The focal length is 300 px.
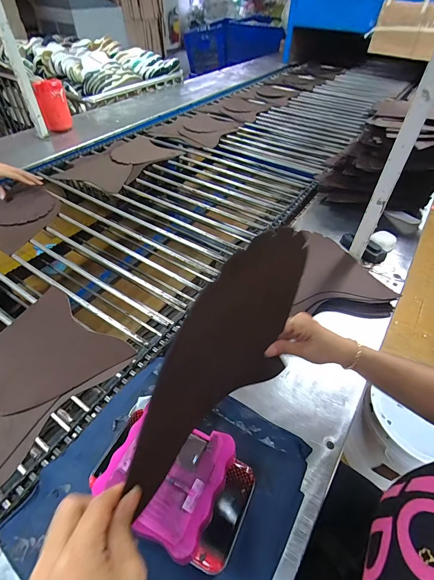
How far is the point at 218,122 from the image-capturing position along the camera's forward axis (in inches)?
54.61

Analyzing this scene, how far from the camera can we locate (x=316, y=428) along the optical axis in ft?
1.487

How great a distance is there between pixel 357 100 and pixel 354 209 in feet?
4.120

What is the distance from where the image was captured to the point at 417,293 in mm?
1608

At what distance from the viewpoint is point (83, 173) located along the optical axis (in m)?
1.014

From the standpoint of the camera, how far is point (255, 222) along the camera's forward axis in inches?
33.06

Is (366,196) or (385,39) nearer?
(366,196)

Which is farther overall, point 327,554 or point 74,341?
point 74,341

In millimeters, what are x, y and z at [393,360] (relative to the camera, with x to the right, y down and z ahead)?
(231, 92, 395)

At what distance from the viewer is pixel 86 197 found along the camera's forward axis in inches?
36.84

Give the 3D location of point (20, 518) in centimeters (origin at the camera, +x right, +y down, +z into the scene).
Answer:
(-23.6, 27.5, 36.3)

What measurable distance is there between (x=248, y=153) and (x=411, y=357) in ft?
3.788

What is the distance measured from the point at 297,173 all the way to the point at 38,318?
2.952ft

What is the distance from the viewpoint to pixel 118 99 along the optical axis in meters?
1.542

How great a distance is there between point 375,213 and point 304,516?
0.547 metres

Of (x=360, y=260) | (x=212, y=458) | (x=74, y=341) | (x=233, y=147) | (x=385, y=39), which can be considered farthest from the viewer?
(x=385, y=39)

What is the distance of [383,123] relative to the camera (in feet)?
2.372

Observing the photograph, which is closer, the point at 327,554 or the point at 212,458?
the point at 212,458

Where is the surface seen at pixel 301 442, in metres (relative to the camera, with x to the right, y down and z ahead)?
(0.118, 0.212, 0.419)

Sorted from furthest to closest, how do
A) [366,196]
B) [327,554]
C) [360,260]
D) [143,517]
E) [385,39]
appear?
[385,39]
[366,196]
[360,260]
[327,554]
[143,517]

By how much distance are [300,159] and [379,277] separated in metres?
0.616

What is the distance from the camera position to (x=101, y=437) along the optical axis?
43.8cm

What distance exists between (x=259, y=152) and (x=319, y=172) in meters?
0.274
